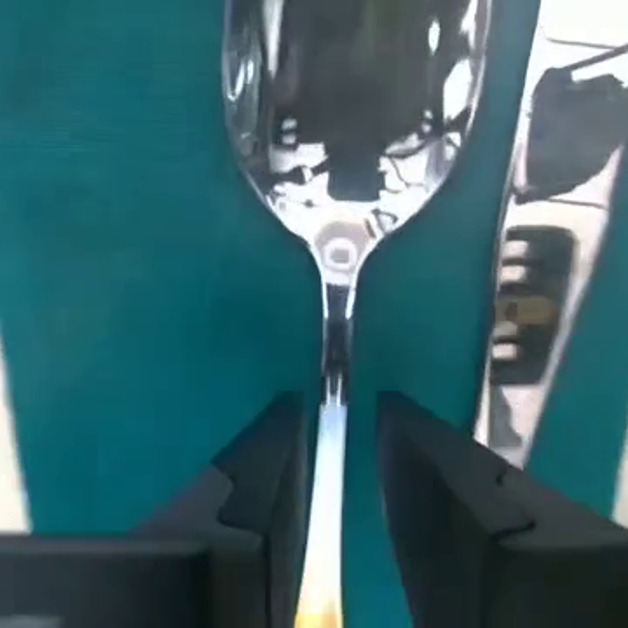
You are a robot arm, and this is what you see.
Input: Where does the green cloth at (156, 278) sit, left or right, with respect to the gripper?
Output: Easy: left.
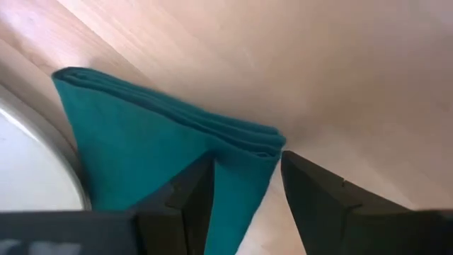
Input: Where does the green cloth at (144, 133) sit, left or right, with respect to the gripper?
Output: Easy: left.
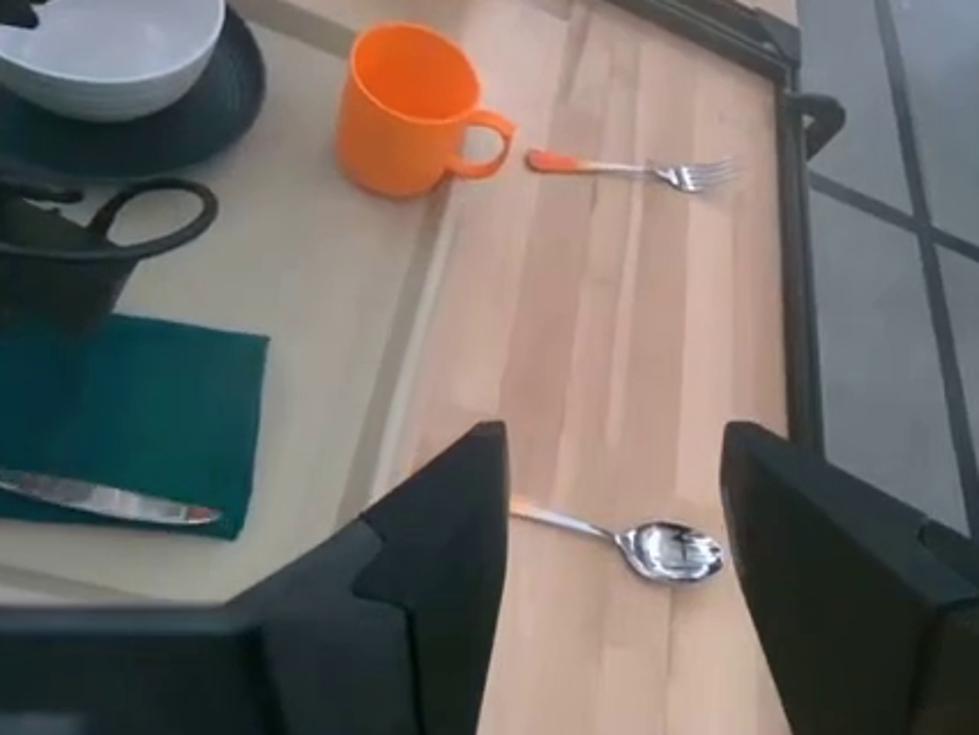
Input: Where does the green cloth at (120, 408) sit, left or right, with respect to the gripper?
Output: Easy: left.
